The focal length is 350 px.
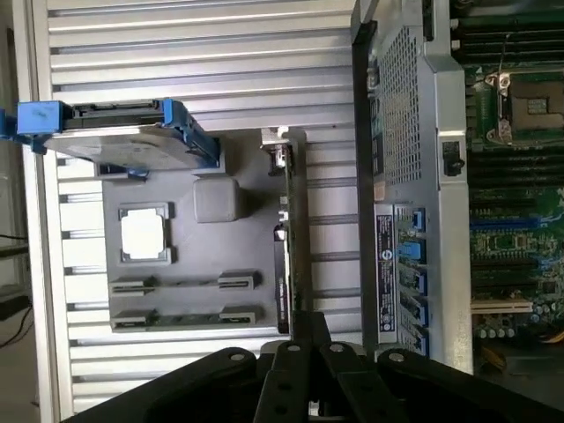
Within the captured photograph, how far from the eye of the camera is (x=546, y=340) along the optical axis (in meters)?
0.316

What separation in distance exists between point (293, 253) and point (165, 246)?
0.142m

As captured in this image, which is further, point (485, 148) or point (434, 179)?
point (485, 148)

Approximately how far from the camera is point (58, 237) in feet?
1.236

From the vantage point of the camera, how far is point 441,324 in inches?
7.93

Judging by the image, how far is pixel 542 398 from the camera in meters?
0.256

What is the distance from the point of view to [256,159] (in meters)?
0.362

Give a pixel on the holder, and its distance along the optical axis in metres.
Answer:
(256, 232), 0.361 metres

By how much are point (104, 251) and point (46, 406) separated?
184 mm

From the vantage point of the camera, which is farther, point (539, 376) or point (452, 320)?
point (539, 376)

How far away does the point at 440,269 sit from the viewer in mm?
199

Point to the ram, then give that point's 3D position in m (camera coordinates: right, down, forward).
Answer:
[187, 284], at (-0.098, 0.071, 0.361)

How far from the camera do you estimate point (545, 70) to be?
0.341 m

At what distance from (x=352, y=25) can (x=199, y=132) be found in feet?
0.671

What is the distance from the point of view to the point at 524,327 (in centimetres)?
33.8

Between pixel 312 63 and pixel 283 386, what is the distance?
1.149ft

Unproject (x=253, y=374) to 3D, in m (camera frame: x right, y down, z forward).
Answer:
(-0.008, 0.045, 0.098)

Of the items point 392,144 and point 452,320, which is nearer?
point 452,320

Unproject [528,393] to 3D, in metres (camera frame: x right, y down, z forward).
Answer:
(0.190, 0.137, 0.264)
